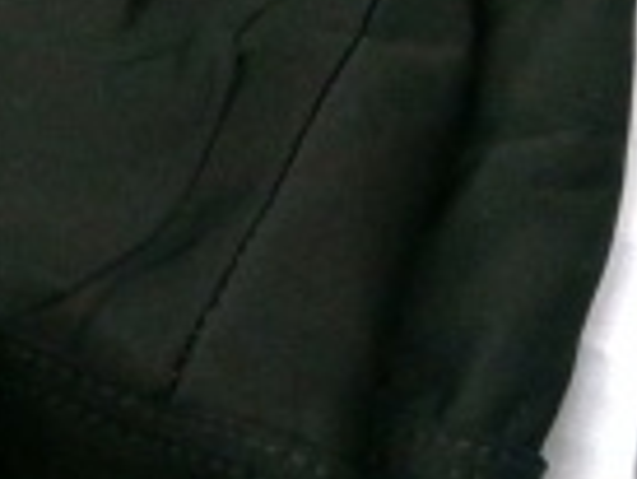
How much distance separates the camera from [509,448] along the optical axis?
10.3 centimetres

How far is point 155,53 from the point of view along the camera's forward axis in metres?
0.123

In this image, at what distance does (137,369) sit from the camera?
0.099 meters

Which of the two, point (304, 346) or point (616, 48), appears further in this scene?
point (616, 48)

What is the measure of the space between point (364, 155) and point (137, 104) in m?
0.029

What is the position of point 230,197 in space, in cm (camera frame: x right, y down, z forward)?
(-1.0, -0.4, 11.0)

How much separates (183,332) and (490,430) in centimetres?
3.2

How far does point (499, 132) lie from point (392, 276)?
2.3 cm

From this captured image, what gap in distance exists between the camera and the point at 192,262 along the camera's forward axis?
10.6 cm

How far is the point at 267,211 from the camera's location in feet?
0.355

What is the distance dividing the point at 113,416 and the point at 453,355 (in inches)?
1.39

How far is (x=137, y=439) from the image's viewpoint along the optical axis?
9.8 cm

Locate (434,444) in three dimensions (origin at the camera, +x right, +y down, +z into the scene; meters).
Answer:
(0.011, 0.020, 0.102)

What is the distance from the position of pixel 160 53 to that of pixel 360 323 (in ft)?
0.145

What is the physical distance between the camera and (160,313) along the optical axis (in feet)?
0.337

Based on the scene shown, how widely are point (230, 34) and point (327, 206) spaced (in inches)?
1.09

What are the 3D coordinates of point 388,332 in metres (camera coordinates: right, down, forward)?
(0.007, 0.010, 0.105)

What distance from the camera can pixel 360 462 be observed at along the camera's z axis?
0.325 feet

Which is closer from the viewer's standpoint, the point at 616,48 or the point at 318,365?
the point at 318,365

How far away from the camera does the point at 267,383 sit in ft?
0.323
